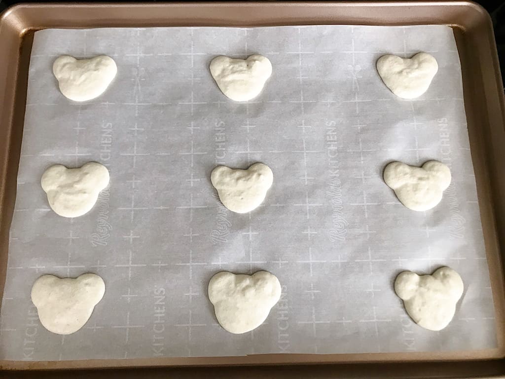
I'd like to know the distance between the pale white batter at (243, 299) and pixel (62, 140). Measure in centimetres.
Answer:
20.3 centimetres.
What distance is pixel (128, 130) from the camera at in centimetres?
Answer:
56.6 centimetres.
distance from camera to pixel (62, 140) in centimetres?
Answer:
56.2 centimetres.
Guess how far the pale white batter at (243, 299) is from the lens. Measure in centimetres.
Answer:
52.3 centimetres.
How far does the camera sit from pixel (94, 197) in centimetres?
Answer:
54.6 centimetres.
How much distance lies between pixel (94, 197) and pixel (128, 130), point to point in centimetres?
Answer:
6.5 centimetres.
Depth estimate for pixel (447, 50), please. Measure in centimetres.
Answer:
59.4 centimetres.
